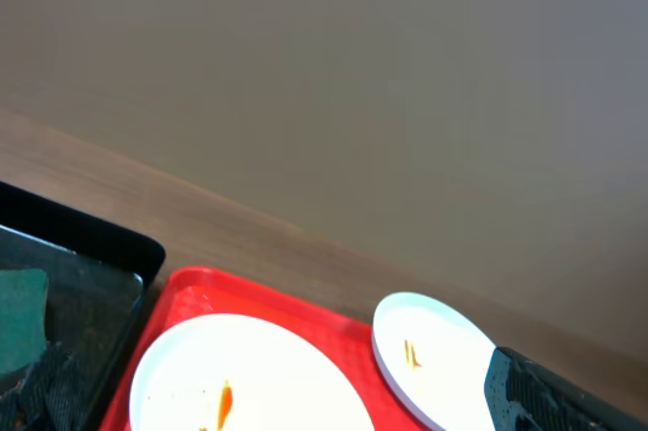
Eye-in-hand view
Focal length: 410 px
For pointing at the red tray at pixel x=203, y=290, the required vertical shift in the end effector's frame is down.
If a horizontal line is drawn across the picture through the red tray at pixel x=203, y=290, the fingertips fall below it.
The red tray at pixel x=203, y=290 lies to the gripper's left.
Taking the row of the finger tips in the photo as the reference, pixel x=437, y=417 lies below it.
